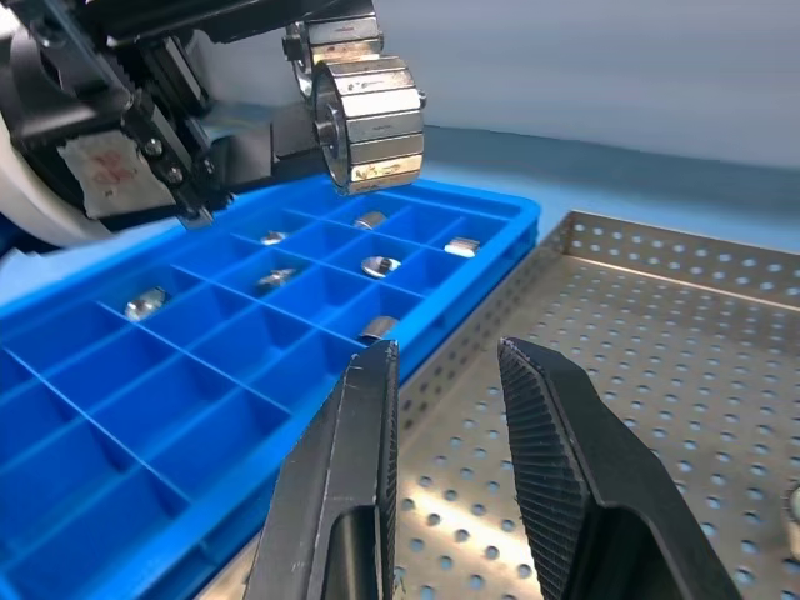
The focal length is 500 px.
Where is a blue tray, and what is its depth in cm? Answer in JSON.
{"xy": [148, 431], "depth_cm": 28.4}
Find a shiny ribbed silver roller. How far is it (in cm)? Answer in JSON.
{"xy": [368, 100], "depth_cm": 13.0}
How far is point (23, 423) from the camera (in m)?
0.278
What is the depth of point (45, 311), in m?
0.327
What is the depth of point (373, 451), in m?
0.065
